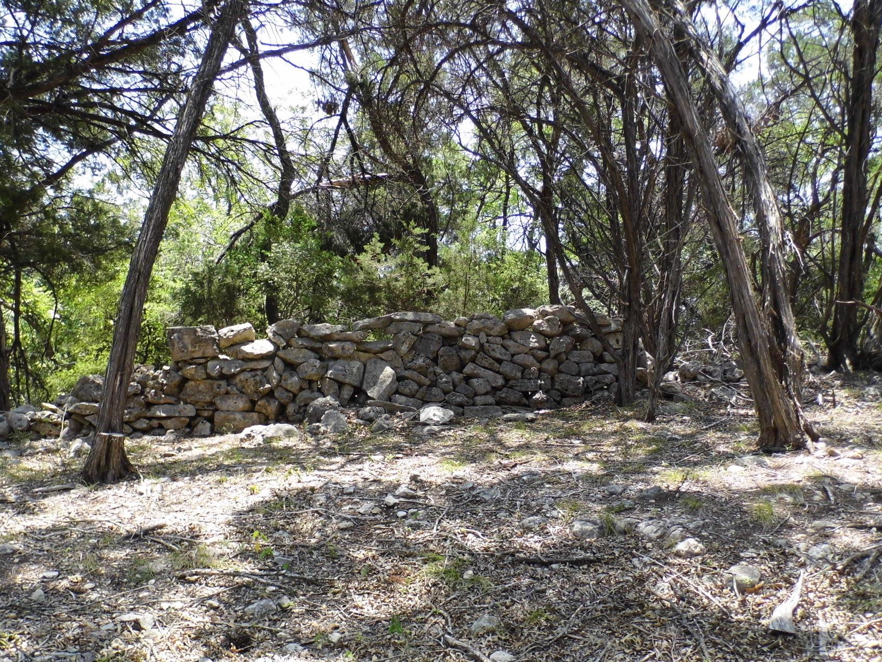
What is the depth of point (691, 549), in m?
4.095
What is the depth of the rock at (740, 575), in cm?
370.0
